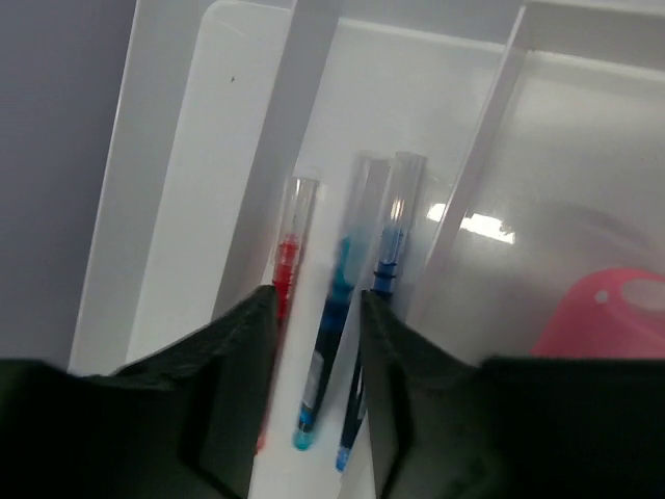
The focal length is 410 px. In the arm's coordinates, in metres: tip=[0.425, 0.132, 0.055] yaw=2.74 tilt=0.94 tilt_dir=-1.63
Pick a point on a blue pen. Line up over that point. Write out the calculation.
Blue pen: at (372, 168)
Going straight down, the gripper lands at: (346, 291)
Offset right in the image ≈ 0.010 m
Offset up in the image ≈ 0.051 m
Image right, in the arm's axes = (cos(yaw), sin(yaw)) = (cos(2.74), sin(2.74)) = (-0.920, 0.391)
Image up, in the arm's axes = (-sin(yaw), cos(yaw)) = (-0.391, -0.920)
Move = offset right * image right + offset up * image up = 0.010 * (-0.920, 0.391) + 0.051 * (-0.391, -0.920) = (-0.029, -0.043) m
Goal = tip + move = (0.425, 0.132) + (-0.029, -0.043) = (0.396, 0.089) m
Length of the move = sqrt((-0.029)^2 + (-0.043)^2) = 0.052 m
Lined up to begin with (within 0.02 m)? 0.052 >= 0.02, so no
